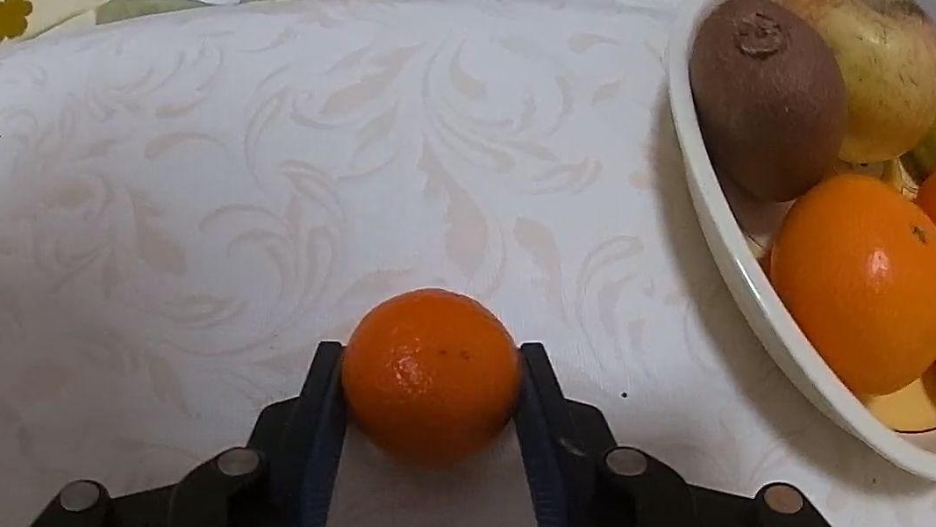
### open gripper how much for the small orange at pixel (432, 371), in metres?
About 0.036 metres across.

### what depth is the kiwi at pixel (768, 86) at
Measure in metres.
I'd estimate 0.105 metres.

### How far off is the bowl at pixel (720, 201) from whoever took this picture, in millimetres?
113 millimetres or so.

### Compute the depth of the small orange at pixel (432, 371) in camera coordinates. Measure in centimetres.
Roughly 9.9 centimetres from the viewpoint.

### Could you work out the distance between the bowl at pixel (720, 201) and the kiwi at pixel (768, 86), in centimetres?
That's roughly 3.0 centimetres.

